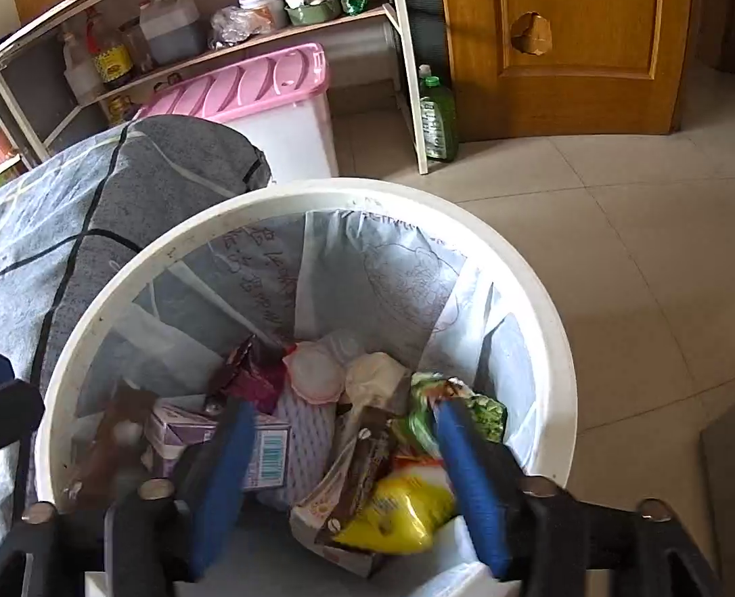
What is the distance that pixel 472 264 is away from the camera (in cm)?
19.1

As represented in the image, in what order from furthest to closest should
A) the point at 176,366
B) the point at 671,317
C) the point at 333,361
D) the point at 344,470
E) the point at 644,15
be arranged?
the point at 644,15, the point at 671,317, the point at 333,361, the point at 176,366, the point at 344,470

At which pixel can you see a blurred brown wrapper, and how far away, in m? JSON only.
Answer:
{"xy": [109, 445], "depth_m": 0.163}

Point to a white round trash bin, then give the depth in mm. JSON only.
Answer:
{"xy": [549, 323], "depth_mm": 148}

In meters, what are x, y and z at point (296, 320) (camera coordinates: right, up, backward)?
(-0.049, -0.015, -0.285)

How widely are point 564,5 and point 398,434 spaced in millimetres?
1113

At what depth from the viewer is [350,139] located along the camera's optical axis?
1.21 metres

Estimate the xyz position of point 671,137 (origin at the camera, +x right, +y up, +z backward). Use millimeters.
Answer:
(1044, 548, -1059)

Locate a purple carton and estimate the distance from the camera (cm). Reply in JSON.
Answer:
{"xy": [174, 432], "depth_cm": 17.0}

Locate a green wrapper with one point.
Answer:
(482,415)

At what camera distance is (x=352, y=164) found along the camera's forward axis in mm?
1136

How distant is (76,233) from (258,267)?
0.15 meters

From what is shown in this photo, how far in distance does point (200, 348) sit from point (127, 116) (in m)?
1.22

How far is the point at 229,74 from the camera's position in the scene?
95.9 centimetres

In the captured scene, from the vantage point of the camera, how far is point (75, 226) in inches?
10.28

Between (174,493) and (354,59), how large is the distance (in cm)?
134.1

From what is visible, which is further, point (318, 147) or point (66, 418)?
point (318, 147)

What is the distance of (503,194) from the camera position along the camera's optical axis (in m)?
0.97

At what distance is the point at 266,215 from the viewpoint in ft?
0.78

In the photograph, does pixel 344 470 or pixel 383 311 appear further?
pixel 383 311

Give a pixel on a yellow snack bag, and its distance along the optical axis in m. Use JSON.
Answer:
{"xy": [401, 513], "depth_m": 0.159}

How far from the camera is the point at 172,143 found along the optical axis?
1.246 feet
